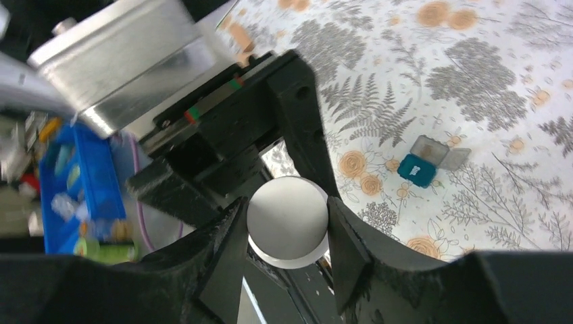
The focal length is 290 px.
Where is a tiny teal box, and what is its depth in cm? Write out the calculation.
Pixel: (416, 170)
Edge pixels: (401, 162), (433, 179)
Span in the image = √((433 − 401)² + (179 − 162)²) = 36 px
Physical span ≈ 4.2 cm
Depth = focal length × physical span / span in the image = 290 × 4.2 / 36 = 33.8 cm
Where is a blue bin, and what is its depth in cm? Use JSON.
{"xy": [96, 183], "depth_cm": 68.7}
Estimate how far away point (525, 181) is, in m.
0.312
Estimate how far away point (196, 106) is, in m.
0.134
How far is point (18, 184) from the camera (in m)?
0.783
